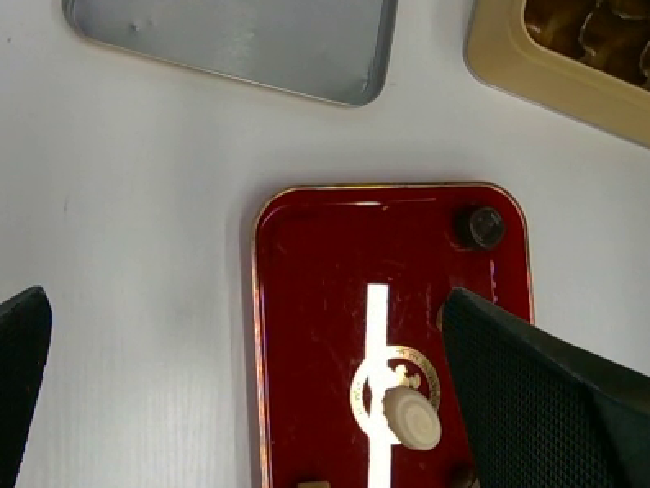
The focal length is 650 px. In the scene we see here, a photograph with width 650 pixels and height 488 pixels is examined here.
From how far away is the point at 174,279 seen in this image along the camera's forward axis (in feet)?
1.124

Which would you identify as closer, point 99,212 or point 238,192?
point 99,212

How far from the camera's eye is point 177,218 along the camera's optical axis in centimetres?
34.5

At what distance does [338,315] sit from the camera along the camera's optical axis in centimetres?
36.9

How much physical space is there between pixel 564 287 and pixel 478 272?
0.204 feet

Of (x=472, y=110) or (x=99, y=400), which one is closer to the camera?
(x=99, y=400)

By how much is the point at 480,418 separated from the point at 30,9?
314 millimetres

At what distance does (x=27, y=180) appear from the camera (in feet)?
1.053

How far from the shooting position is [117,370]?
0.330m

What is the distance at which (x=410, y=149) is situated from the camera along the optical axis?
0.392 metres

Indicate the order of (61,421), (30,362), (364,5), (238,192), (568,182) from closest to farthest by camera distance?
(30,362), (61,421), (238,192), (364,5), (568,182)

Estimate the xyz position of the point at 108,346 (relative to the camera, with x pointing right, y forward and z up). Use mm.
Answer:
(-114, 330, -54)

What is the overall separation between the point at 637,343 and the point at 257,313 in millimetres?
255

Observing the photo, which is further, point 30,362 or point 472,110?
point 472,110

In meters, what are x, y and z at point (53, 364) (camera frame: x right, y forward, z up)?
(-0.140, 0.320, -0.062)

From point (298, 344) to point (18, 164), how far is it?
17.9cm

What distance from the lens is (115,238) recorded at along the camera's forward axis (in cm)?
33.4

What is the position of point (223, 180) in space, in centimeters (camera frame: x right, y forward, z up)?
(-5.7, 35.5, 3.5)

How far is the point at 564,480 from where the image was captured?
0.099 meters

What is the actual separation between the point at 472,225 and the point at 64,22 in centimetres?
25.5

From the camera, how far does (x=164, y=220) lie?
0.343 meters

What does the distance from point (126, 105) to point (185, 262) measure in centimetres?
9.1

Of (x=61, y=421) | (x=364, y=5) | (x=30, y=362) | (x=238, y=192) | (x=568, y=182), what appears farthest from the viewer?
(x=568, y=182)
